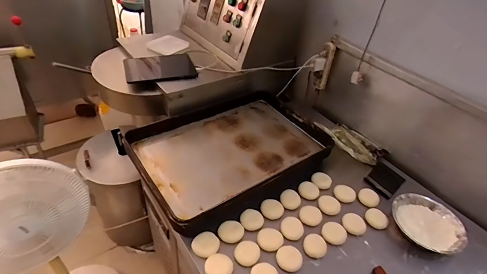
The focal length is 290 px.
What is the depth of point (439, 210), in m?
0.785
